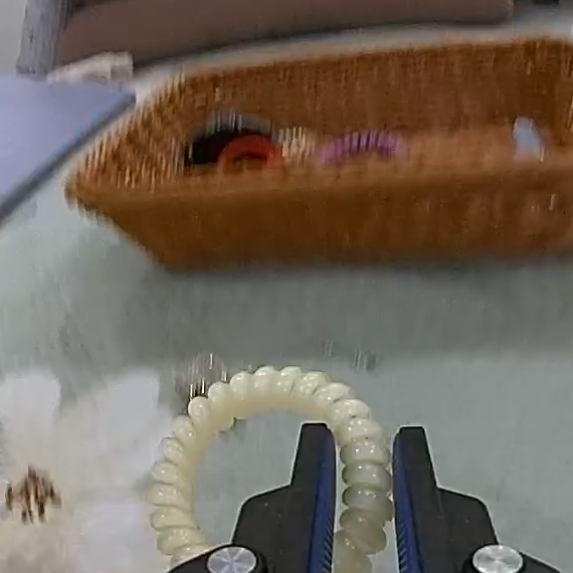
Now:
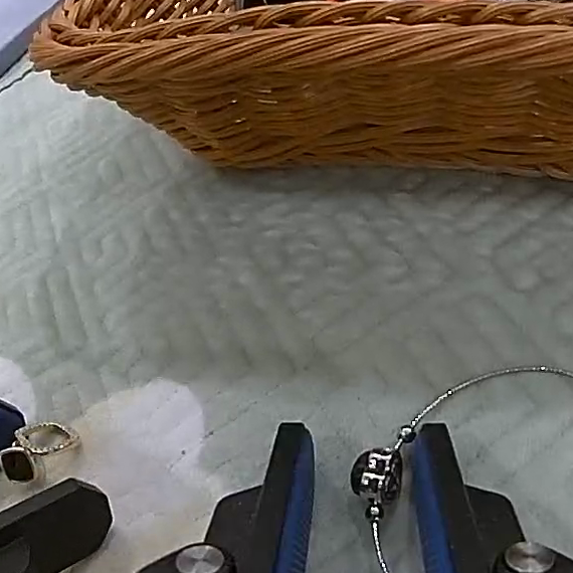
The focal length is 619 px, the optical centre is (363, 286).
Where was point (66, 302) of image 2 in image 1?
[79, 342]
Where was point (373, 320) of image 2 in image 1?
[252, 336]
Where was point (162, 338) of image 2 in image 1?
[139, 354]
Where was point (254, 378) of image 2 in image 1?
[189, 366]
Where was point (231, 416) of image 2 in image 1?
[177, 384]
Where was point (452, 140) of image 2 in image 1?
[296, 242]
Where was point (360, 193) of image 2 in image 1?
[250, 278]
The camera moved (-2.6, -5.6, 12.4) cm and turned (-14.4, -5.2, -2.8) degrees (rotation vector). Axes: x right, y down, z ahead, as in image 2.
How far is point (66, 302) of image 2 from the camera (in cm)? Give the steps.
In image 1: (79, 342)
Lens distortion: too large to triangulate
Estimated depth ≈ 17.0 cm
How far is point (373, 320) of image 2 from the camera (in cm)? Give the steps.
In image 1: (252, 336)
Lens distortion: small
Corrected for the turn = (252, 336) rotated by (14.4, 5.2, 2.8) degrees = (310, 175)
Shift in y = 175 - 320 = -145 px
Pixels from centre = 175 - 286 = -111 px
Depth = (focal length * move down - pixels from centre * move ahead) / shift = (619 * (-5.6) - (-111) * 12.4) / (-145) = (-3466.4 - (-1376.4)) / (-145) = -2090 / (-145) = 14.4 cm
